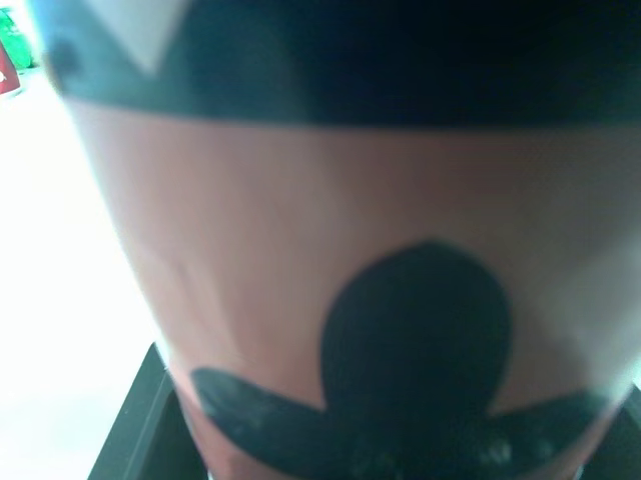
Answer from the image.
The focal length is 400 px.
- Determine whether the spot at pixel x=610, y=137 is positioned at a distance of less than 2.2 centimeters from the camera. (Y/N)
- N
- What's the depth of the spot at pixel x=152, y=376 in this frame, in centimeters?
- 7.2 centimeters
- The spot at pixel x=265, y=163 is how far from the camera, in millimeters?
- 47 millimeters
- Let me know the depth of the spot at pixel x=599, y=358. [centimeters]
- 6.1 centimeters
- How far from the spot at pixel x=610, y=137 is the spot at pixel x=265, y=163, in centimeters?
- 4.1 centimeters
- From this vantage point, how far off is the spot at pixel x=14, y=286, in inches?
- 7.0 inches
